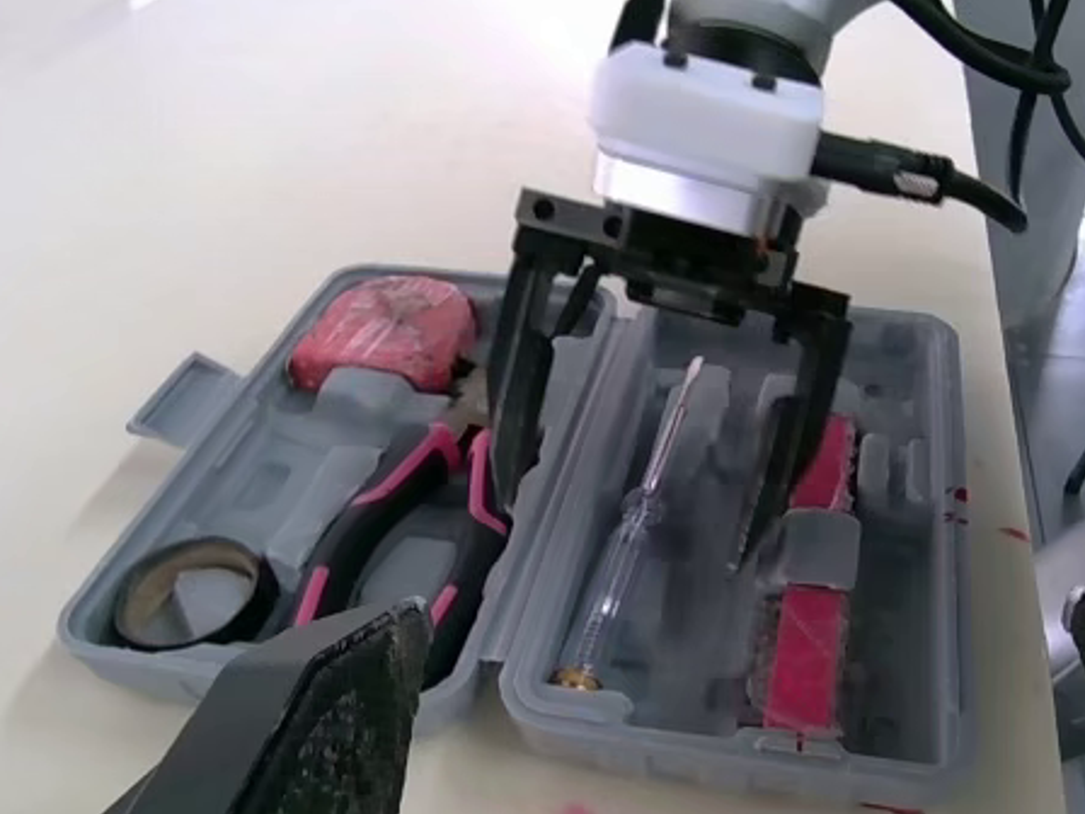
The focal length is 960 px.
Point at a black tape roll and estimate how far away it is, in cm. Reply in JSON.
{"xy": [146, 589], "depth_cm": 26.0}
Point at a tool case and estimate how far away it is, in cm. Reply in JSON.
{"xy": [277, 456], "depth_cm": 30.5}
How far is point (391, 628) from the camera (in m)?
0.092
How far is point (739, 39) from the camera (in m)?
0.235
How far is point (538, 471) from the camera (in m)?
0.290
